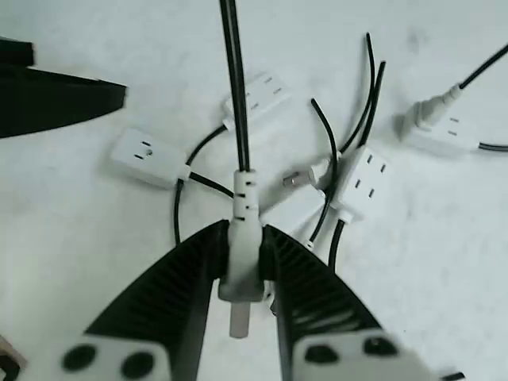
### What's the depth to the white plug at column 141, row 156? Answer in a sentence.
From the viewpoint of this photo, the white plug at column 141, row 156 is 27.1 centimetres away.

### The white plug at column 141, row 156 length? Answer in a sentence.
The physical length of the white plug at column 141, row 156 comes to roughly 6.0 centimetres.

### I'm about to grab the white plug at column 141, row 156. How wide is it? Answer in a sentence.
The breadth of the white plug at column 141, row 156 is about 3.3 centimetres.

